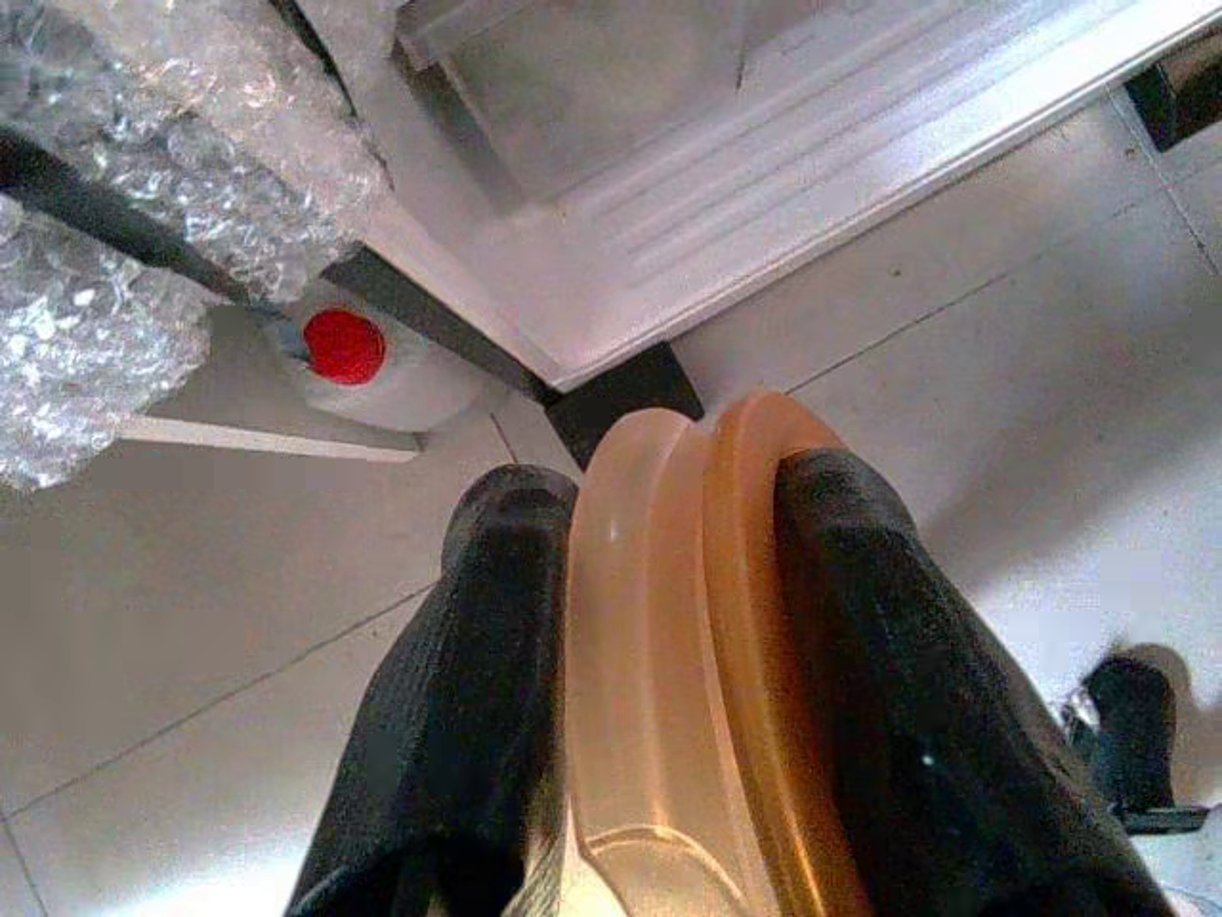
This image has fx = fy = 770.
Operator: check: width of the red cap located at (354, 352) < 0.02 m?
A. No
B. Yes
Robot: A. No
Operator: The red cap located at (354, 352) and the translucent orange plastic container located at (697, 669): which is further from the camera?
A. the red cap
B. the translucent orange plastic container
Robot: A. the red cap
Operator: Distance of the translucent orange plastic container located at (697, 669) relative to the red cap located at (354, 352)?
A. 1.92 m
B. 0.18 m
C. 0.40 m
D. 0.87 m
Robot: C. 0.40 m
